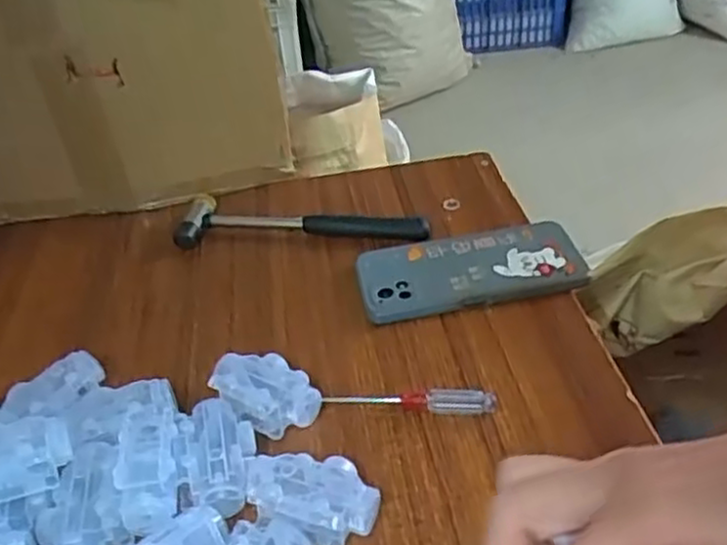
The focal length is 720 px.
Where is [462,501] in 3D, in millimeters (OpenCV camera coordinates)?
(54, 124, 393)

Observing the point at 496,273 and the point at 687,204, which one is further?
the point at 687,204

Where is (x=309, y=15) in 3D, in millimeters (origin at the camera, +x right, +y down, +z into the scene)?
(-152, -723, 2032)

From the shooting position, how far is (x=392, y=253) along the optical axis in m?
0.551

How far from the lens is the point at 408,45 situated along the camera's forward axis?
1979 mm

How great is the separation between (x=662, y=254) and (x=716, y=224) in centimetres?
5.8

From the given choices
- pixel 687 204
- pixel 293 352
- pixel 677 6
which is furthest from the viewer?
pixel 677 6

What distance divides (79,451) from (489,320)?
0.895 feet

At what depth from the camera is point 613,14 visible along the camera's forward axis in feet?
7.335

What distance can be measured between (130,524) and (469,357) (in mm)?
228

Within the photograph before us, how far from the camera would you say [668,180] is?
1.917m

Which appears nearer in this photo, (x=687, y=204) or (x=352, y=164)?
(x=352, y=164)

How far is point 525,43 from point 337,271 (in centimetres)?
203.7

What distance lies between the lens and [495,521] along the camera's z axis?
26.4 cm

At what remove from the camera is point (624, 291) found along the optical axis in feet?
2.376

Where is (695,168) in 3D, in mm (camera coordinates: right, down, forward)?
(873, -274, 1906)

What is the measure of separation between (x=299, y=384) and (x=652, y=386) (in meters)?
0.805

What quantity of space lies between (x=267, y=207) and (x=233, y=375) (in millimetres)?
249

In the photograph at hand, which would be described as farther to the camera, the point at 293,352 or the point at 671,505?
the point at 293,352

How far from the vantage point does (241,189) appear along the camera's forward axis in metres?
0.661

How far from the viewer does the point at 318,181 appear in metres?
0.667

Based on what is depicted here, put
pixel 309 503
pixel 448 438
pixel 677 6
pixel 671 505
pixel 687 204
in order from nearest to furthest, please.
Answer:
pixel 671 505 < pixel 309 503 < pixel 448 438 < pixel 687 204 < pixel 677 6

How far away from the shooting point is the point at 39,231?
0.645 metres
